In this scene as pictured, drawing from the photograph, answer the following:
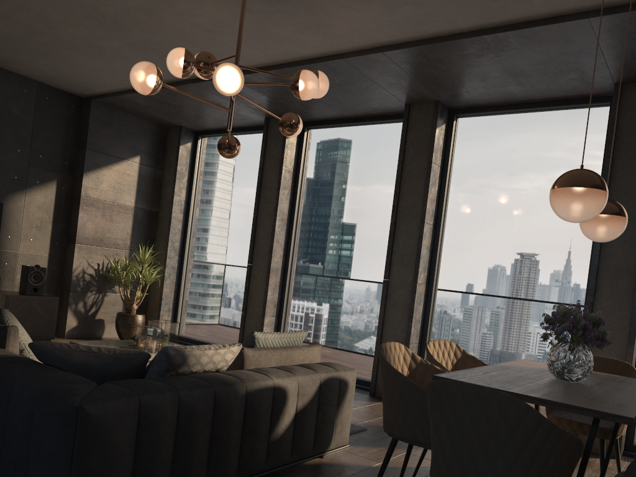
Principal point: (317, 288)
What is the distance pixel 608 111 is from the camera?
15.6 feet

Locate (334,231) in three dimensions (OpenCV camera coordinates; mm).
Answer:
(191, -668, 6380)

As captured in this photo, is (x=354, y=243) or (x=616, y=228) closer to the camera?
(x=616, y=228)

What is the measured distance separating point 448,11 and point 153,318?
5662 mm

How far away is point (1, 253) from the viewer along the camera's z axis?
6.37 meters

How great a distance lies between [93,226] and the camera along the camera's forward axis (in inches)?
278

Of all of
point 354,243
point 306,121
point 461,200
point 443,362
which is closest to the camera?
point 443,362

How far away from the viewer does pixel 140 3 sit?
4196mm

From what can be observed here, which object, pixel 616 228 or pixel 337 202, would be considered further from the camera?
pixel 337 202

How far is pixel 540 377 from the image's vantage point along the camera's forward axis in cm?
273

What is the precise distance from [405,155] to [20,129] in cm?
447

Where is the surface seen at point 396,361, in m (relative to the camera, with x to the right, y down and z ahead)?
(0.42, 0.39, 2.96)

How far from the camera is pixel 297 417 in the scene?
10.0 feet

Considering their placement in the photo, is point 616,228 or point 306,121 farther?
point 306,121

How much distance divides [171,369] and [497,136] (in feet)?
13.5

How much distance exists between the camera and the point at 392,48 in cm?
438

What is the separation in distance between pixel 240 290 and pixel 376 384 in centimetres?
245

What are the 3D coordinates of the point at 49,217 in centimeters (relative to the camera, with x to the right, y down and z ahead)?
(-331, -88, 678)

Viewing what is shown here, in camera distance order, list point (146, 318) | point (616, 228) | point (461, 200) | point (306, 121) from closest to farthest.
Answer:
point (616, 228) < point (461, 200) < point (306, 121) < point (146, 318)

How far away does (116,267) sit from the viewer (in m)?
7.09

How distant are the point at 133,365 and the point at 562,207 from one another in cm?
205

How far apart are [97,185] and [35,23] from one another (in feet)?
8.05

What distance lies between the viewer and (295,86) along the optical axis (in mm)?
3541
